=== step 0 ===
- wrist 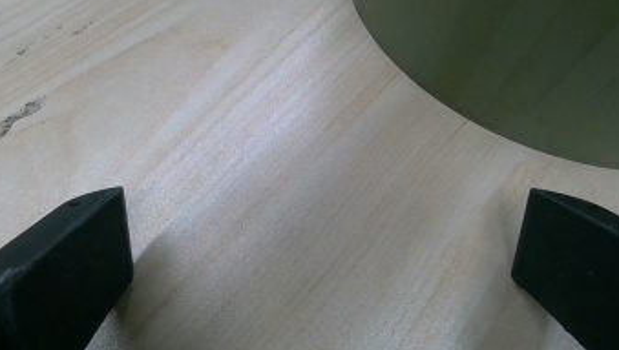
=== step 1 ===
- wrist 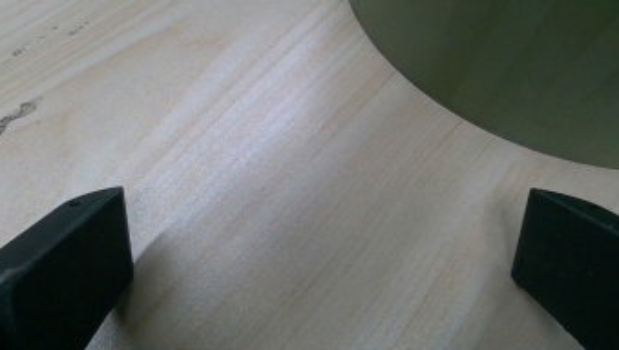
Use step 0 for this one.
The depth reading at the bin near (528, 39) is 0.089 m.
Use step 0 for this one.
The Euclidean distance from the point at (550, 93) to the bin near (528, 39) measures 0.016 m.
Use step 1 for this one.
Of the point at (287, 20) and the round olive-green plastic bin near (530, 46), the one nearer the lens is the round olive-green plastic bin near (530, 46).
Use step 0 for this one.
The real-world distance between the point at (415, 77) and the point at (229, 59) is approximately 0.058 m.
